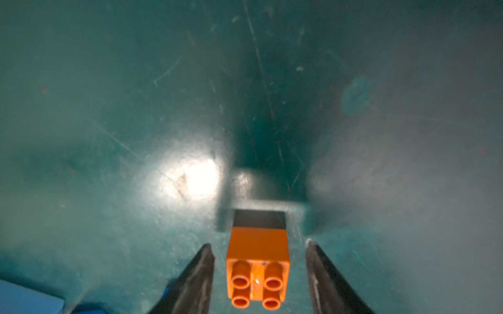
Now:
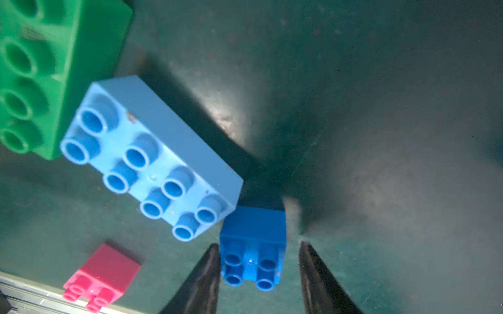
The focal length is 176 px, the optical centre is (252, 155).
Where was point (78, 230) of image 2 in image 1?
out of view
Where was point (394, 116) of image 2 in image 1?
[100, 251]
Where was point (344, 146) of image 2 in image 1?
[94, 269]
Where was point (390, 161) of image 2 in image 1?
[123, 269]
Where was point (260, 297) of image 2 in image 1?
out of view
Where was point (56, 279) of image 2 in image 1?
out of view
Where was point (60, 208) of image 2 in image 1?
out of view
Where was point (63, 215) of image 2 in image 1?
out of view
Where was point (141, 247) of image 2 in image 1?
out of view
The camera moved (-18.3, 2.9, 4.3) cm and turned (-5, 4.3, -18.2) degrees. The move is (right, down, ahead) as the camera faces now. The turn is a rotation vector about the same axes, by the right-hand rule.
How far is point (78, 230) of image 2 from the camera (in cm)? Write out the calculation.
In image 1: out of view, so can't triangulate
Estimated depth ~ 13.2 cm
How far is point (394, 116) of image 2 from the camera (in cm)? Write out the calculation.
In image 1: (100, 251)
Lens distortion: small, but non-square pixels can throw off triangulation
Estimated depth ~ 7.2 cm
